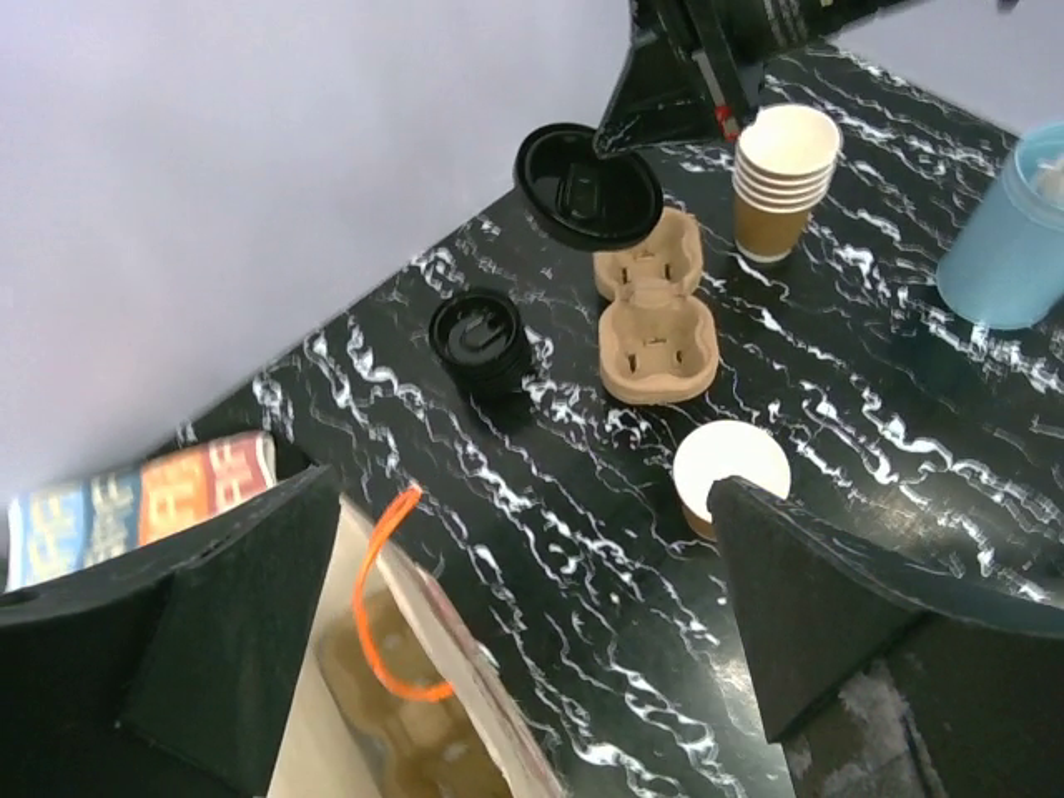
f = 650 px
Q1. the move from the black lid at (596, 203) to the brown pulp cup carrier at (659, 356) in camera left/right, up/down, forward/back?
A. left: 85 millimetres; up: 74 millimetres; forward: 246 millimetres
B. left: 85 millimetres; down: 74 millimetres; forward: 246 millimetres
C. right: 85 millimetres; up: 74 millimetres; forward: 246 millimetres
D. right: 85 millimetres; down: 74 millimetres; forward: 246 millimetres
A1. D

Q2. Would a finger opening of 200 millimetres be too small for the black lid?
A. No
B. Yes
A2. A

